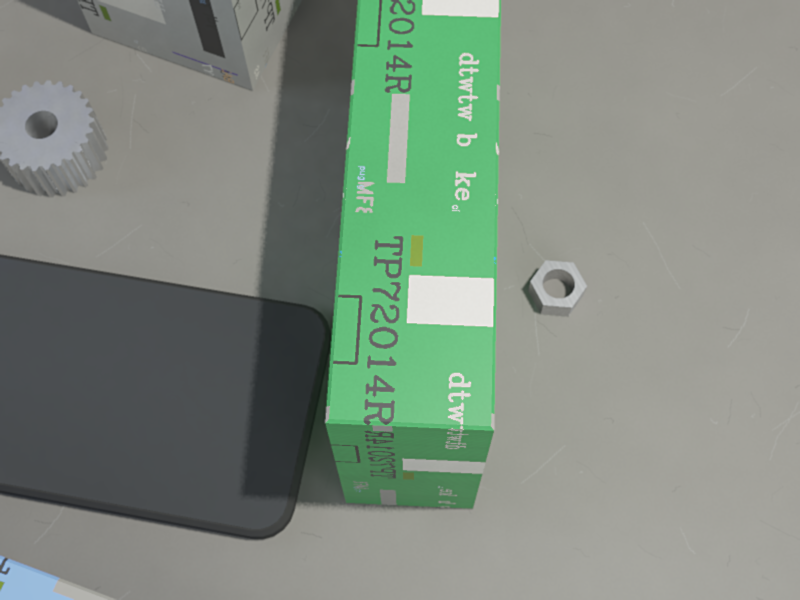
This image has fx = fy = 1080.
The box @ column 418, row 255 sits 26.9 cm from the camera.
From the lens, the nut @ column 562, row 274 is about 36.1 cm away.
The gear @ column 55, row 153 lies at a distance from the nut @ column 562, row 274 of about 17.5 cm.
Of the point at column 440, row 426 and the point at column 19, row 379, the shallower in depth is the point at column 440, row 426.
In camera coordinates, the point at column 102, row 410 has a depth of 34.1 cm.
